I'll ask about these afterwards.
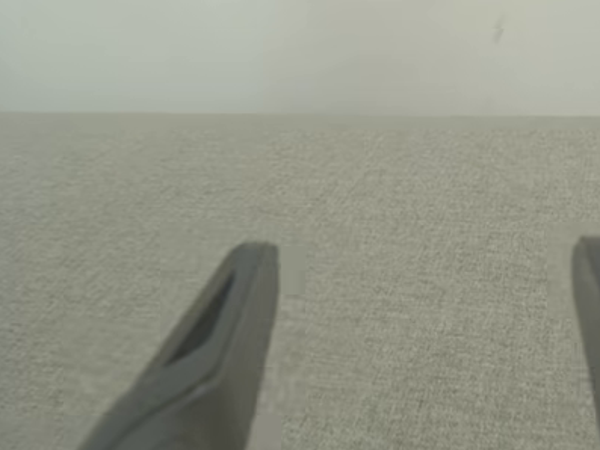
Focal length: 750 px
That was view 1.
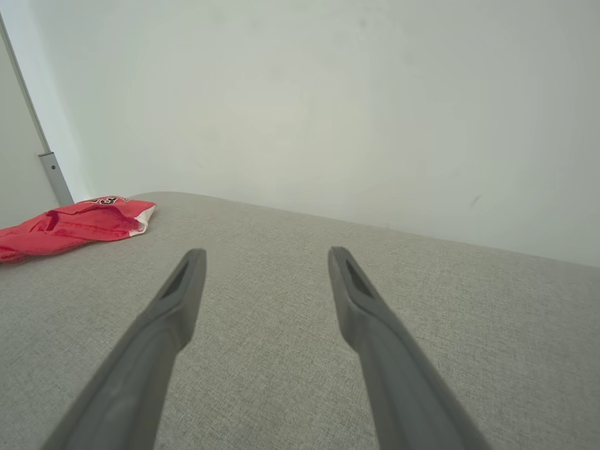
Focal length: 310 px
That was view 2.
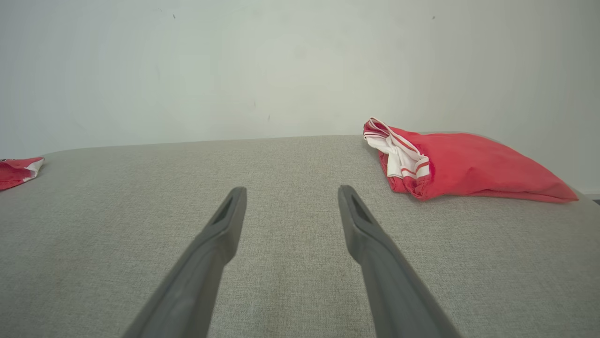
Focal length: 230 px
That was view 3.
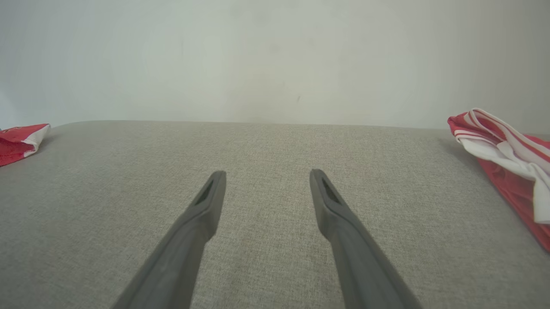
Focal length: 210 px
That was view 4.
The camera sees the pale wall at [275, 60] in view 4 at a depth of 445 mm.
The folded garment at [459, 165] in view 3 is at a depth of 260 mm.
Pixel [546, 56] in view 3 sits 485 mm from the camera.
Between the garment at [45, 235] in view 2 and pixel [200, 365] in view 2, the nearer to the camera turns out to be pixel [200, 365] in view 2.
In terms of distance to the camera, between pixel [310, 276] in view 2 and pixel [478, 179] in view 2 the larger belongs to pixel [478, 179] in view 2.
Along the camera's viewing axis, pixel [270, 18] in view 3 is 498 mm out.
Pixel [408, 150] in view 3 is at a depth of 296 mm.
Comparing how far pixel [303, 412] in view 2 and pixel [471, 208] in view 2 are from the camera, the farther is pixel [471, 208] in view 2.
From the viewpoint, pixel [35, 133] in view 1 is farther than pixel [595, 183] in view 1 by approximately 157 mm.
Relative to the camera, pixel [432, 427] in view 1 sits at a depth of 186 mm.
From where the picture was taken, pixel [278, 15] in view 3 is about 494 mm away.
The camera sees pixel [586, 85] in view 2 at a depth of 376 mm.
